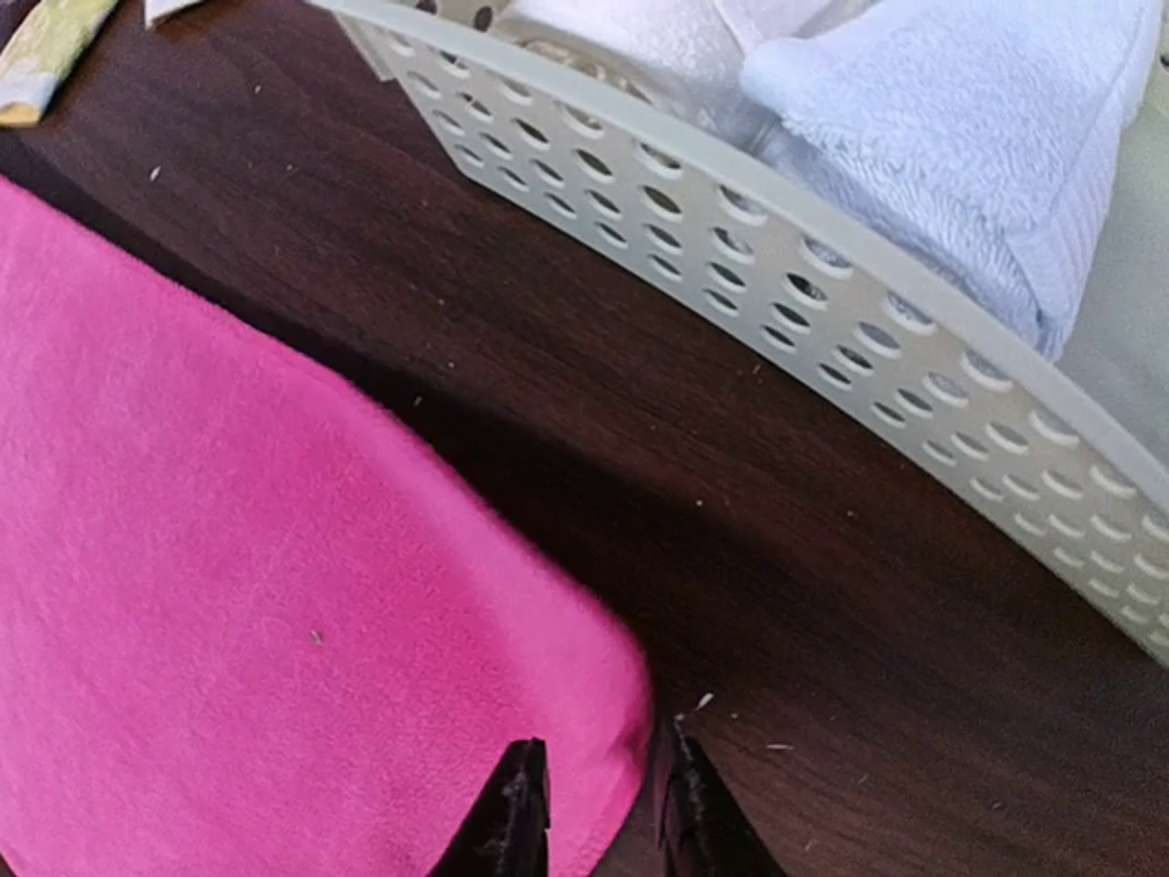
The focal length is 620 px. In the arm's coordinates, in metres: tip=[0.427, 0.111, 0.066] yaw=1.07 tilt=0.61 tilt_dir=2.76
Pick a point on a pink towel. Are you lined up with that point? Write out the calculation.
Pink towel: pixel (282, 647)
Spot straight below the gripper: (619, 704)
Gap right in the picture ≈ -0.095 m
Gap up in the picture ≈ 0.009 m
Picture right, in the arm's axes = (cos(yaw), sin(yaw)) = (cos(1.07), sin(1.07)) = (0.480, 0.877)
Picture up, in the arm's axes = (-sin(yaw), cos(yaw)) = (-0.877, 0.480)
Move = gap right × picture right + gap up × picture up = -0.095 × (0.480, 0.877) + 0.009 × (-0.877, 0.480) = (-0.053, -0.079) m
Target = tip + move = (0.427, 0.111) + (-0.053, -0.079) = (0.374, 0.032) m
Distance to move = √((-0.053)² + (-0.079)²) = 0.095 m
Lined up (within 0.02 m)? 0.095 ≥ 0.02, so no
